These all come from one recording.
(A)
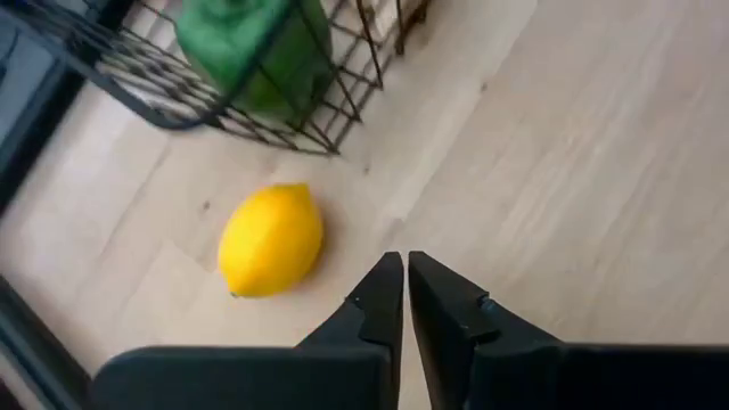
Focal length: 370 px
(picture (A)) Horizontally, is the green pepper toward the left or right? left
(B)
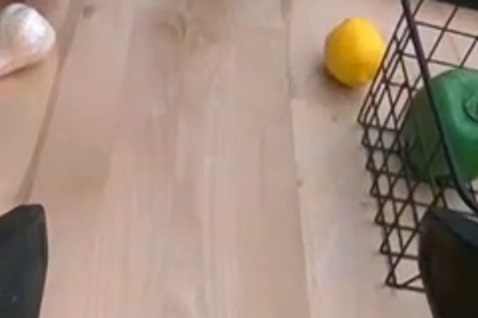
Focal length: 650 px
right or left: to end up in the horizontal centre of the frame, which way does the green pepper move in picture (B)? left
